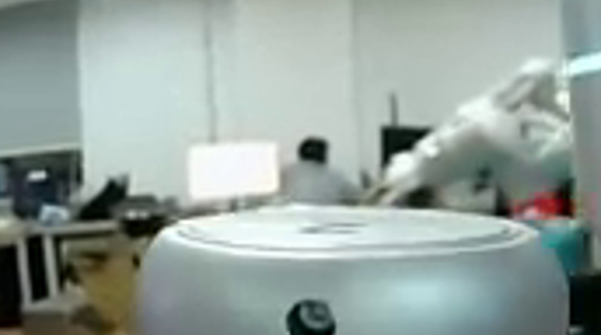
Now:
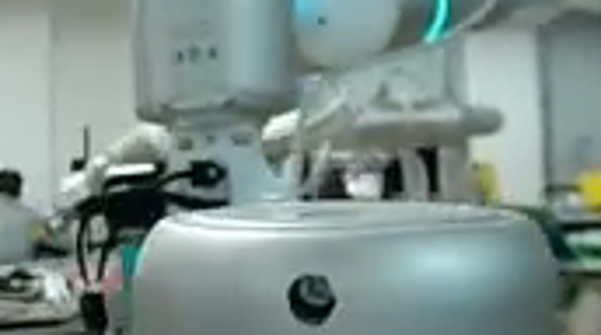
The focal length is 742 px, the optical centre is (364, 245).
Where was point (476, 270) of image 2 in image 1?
moved
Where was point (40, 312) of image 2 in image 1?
hidden
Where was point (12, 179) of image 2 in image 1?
[317, 146]
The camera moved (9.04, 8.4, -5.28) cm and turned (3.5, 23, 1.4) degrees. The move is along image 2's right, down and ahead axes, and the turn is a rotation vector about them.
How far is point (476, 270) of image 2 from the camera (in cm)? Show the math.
Match in image 1: it moved, so can't triangulate
Depth by eye ~ 7.2 cm
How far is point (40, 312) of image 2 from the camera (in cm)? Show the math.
Match in image 1: hidden, so can't triangulate
Depth by eye ~ 145.8 cm
